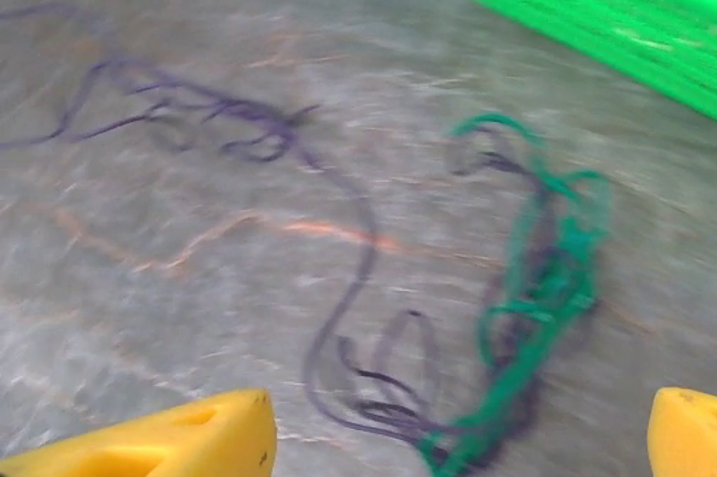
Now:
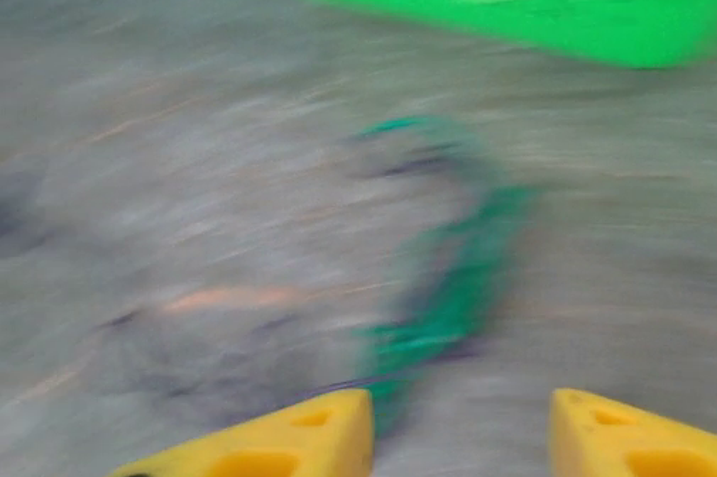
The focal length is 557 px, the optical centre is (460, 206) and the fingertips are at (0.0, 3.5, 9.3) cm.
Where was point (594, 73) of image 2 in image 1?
[705, 127]
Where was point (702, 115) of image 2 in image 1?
out of view
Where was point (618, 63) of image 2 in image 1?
out of view
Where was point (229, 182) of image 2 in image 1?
[355, 134]
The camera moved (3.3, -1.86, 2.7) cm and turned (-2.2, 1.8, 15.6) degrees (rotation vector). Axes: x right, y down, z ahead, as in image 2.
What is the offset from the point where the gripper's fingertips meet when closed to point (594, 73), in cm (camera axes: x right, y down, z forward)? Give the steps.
Same point in image 1: (705, 127)
Lens distortion: small
With the camera's turn undone = (705, 127) rotated by (2.2, -1.8, -15.6) degrees = (654, 46)
Shift in x = 654 − 594 = 60 px
Pixels from centre = 654 − 460 = 194 px
Depth = (focal length × move right − pixels from centre × move ahead) ÷ shift = (557 × 3.3 − 194 × 2.7) ÷ 60 = (1838.1 − 523.8) ÷ 60 = 1314.3 ÷ 60 = 21.9 cm
Right of the camera = (x − centre x) × depth ÷ focal length = (594 − 460) × 21.9 ÷ 557 = 5.3 cm
Down from the camera = (y − centre y) × depth ÷ focal length = (73 − 206) × 21.9 ÷ 557 = -5.2 cm
Offset = (right, down, depth) − fingertips = (5.3, -5.2, 21.9) − (0.0, 3.5, 9.3) = (5.3, -8.7, 12.6) cm
Between the fingers? no
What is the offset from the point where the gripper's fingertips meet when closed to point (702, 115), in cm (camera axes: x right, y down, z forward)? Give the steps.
Same point in image 1: out of view, so can't triangulate
Estimated depth ≈ 20.5 cm
Right of the camera = (x − centre x) × depth ÷ focal length = (702 − 460) × 20.5 ÷ 557 = 8.9 cm
Down from the camera = (y − centre y) × depth ÷ focal length = (115 − 206) × 20.5 ÷ 557 = -3.3 cm
Offset = (right, down, depth) − fingertips = (8.9, -3.3, 20.5) − (0.0, 3.5, 9.3) = (8.9, -6.8, 11.2) cm
Between the fingers? no
